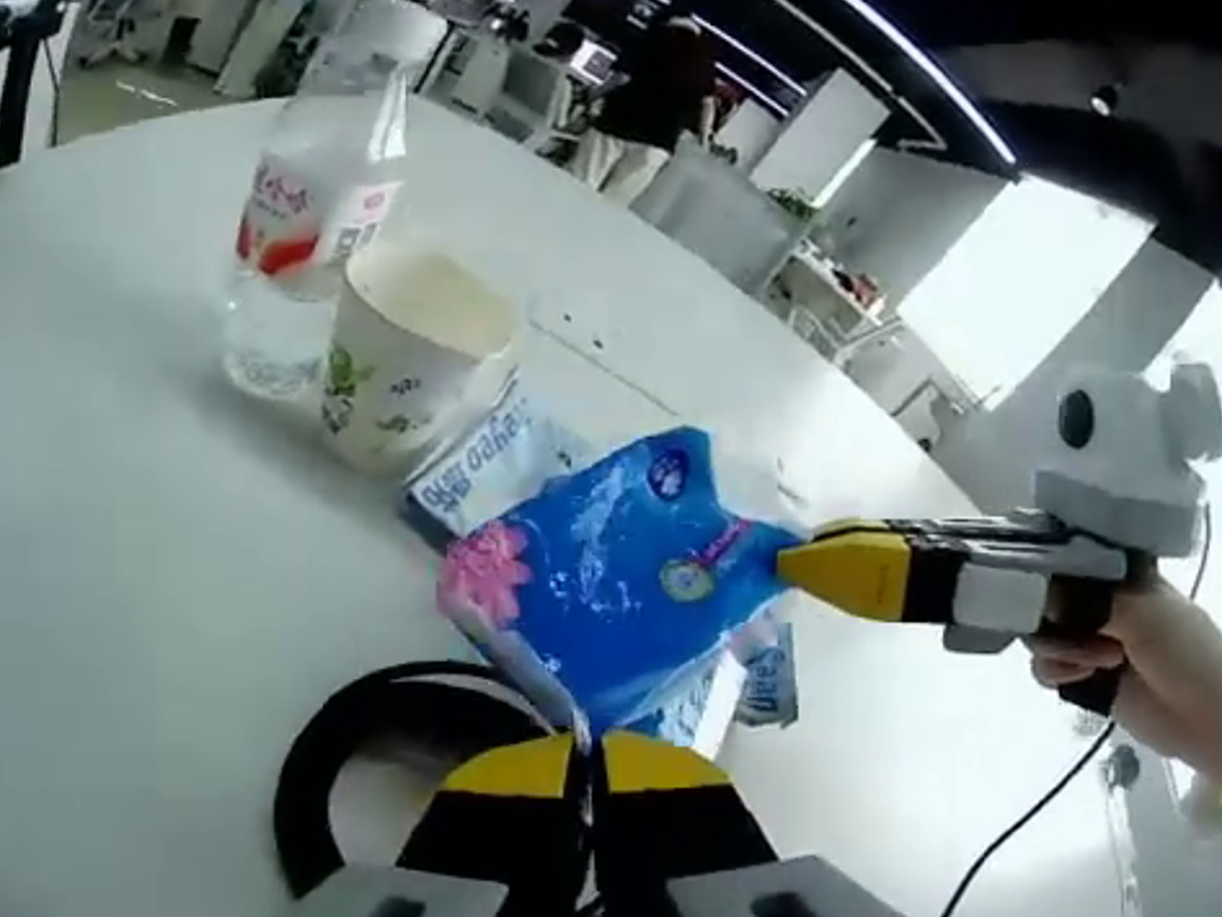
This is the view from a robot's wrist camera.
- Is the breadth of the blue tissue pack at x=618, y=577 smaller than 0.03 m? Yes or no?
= No
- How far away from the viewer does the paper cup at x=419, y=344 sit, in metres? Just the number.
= 0.178
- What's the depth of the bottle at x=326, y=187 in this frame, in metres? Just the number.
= 0.155
